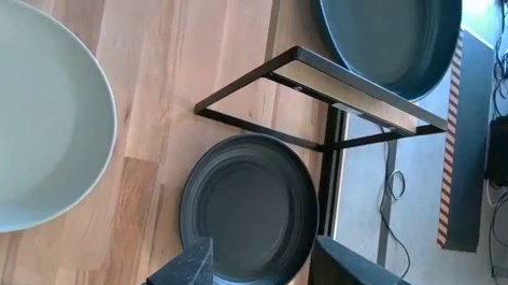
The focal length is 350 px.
Which edge of the photo, left or right, is the off-white plate at [1, 126] nearer to? Answer in JSON.
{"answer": "left"}

Is the left half of the image free of the part of the off-white plate at [1, 126]? Answer in JSON.
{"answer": "no"}

